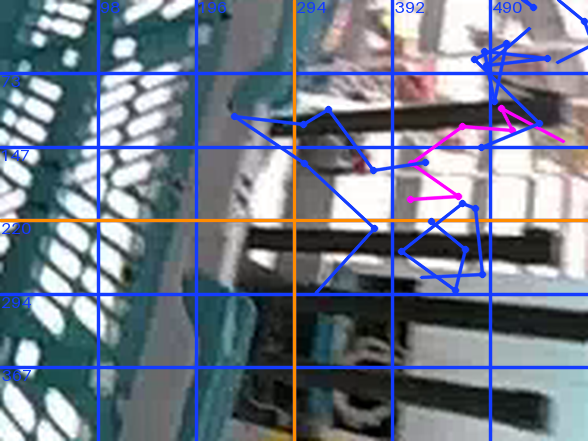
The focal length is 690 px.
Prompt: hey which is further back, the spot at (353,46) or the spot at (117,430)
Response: spot at (353,46)

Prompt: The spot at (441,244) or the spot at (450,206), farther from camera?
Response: spot at (450,206)

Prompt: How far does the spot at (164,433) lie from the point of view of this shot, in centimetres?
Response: 26.2

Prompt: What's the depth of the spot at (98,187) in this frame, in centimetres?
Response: 33.9

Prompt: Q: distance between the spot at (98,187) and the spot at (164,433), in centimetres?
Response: 13.3

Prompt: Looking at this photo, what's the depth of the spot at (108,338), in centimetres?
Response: 29.8

